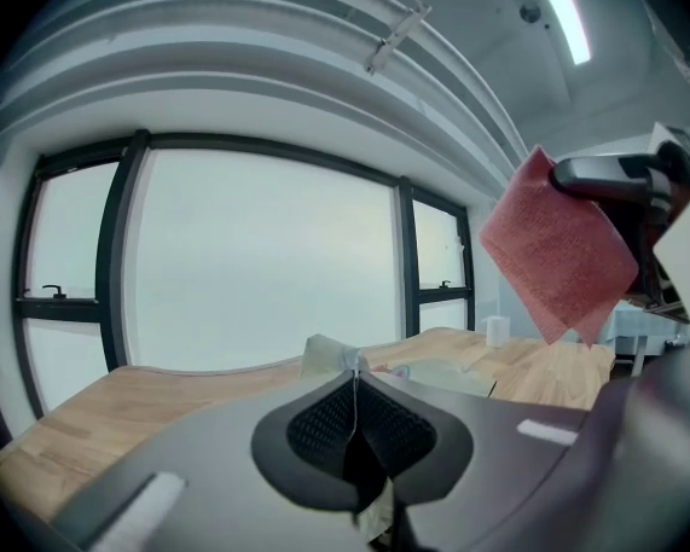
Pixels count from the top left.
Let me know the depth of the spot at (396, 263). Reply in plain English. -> Approximately 123.0 cm.
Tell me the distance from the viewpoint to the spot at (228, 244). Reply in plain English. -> Maybe 79.6 cm.
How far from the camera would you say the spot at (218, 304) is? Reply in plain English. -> It's roughly 75.5 cm from the lens.
